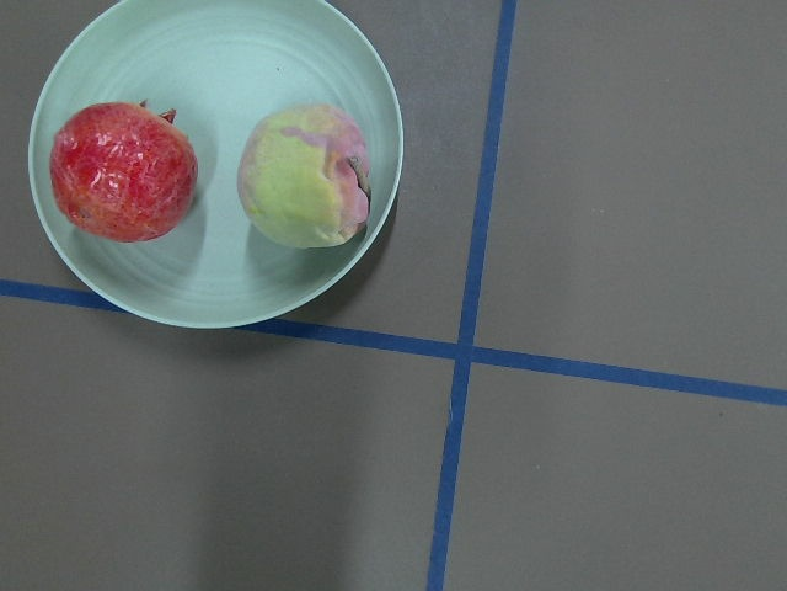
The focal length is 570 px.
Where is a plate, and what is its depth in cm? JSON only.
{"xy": [230, 62], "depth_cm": 38.0}
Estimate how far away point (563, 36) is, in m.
0.391
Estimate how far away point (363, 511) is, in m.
0.349
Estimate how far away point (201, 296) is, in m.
0.355
